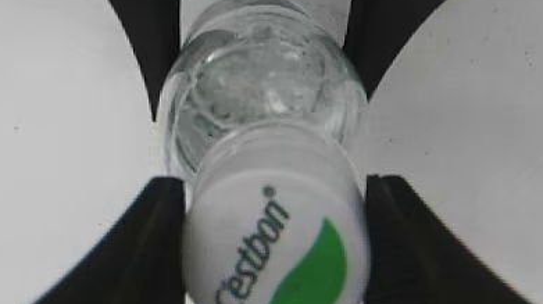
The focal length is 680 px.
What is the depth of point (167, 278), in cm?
10.2
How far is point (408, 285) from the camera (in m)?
0.089
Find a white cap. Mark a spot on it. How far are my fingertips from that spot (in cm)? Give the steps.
Where the fingertips would meet: pixel (277, 229), depth ≈ 12.1 cm
White cap: pixel (275, 247), depth ≈ 10.3 cm
Forward = object depth − fingertip depth = 10.3 − 12.1 = -1.8 cm
Right of the fingertips ≈ 0.0 cm
Down from the fingertips ≈ -0.1 cm
Distance = √(forward² + right² + down²) = √((-1.8)² + 0.0² + (-0.1)²) = 1.8 cm
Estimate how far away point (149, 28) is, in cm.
19.4
